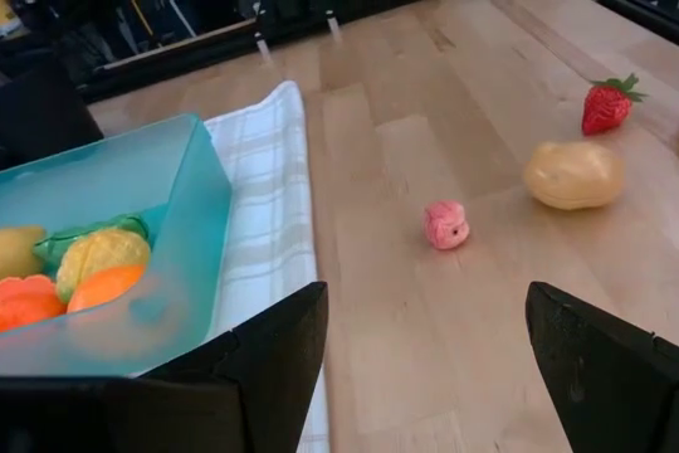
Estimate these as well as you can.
For horizontal centring in the image, the red strawberry located at (611, 96) has to move to the left.
The small pink toy fruit located at (447, 230) is placed, relative to the red strawberry located at (611, 96), to the left in this shot.
To reach the small pink toy fruit located at (447, 230), the tan plastic potato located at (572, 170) would have to move horizontally in the image, toward the left.
In image terms, the vertical direction the small pink toy fruit located at (447, 230) must move to reach the red strawberry located at (611, 96) is up.
